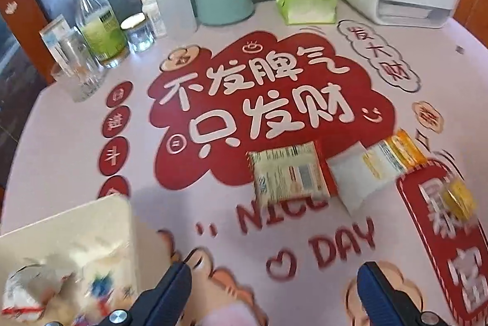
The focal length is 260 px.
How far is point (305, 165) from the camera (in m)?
0.259
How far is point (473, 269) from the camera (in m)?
0.217
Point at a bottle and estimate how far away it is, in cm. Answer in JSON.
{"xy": [100, 27], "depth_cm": 30.5}
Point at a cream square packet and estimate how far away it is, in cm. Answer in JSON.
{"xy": [287, 174], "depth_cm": 25.6}
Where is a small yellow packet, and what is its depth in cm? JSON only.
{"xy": [458, 199], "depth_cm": 23.1}
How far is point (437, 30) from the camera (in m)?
0.408
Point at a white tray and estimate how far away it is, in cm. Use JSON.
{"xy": [64, 224], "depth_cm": 18.5}
